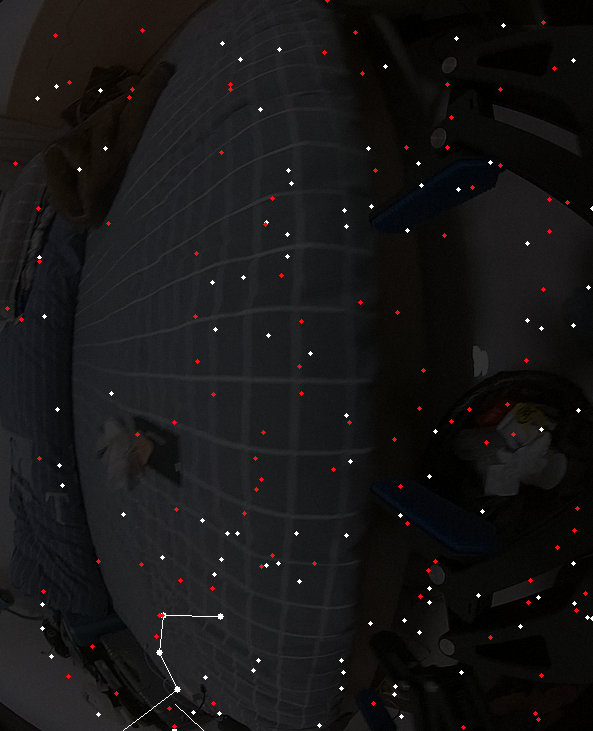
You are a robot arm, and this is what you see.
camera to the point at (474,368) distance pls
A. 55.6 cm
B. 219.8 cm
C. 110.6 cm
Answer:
A
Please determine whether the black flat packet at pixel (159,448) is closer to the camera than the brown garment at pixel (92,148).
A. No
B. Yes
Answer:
B
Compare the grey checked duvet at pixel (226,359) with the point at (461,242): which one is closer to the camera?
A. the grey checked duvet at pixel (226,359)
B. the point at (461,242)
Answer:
A
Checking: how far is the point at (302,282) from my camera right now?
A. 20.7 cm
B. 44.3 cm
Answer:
A
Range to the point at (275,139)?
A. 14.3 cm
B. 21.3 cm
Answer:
B
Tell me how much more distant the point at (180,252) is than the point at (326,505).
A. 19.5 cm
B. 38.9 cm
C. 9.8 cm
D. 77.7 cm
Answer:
C
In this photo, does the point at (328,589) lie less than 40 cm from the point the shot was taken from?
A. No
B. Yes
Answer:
B
